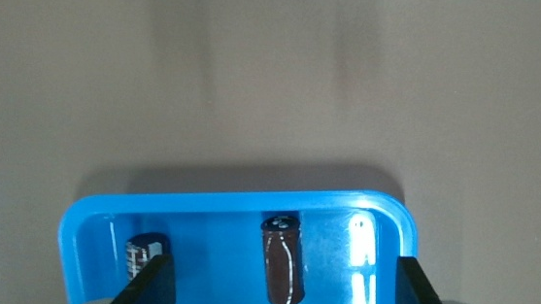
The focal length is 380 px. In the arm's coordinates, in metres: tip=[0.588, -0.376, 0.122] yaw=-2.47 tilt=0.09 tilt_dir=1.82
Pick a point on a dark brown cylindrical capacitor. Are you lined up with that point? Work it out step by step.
Dark brown cylindrical capacitor: at (281, 229)
Where the gripper would land: (299, 199)
Error right in the picture ≈ -0.014 m
Error up in the picture ≈ -0.024 m
Picture right, in the arm's axes = (cos(yaw), sin(yaw)) = (cos(-2.47), sin(-2.47)) = (-0.783, -0.622)
Picture up, in the arm's axes = (-sin(yaw), cos(yaw)) = (0.622, -0.783)
Move = error right · picture right + error up · picture up = -0.014 · (-0.783, -0.622) + (-0.024) · (0.622, -0.783) = (-0.004, 0.028) m
Goal = tip + move = (0.588, -0.376) + (-0.004, 0.028) = (0.584, -0.348) m
Distance to move = √((-0.004)² + 0.028²) = 0.028 m
Lined up (within 0.02 m)? 0.028 ≥ 0.02, so no
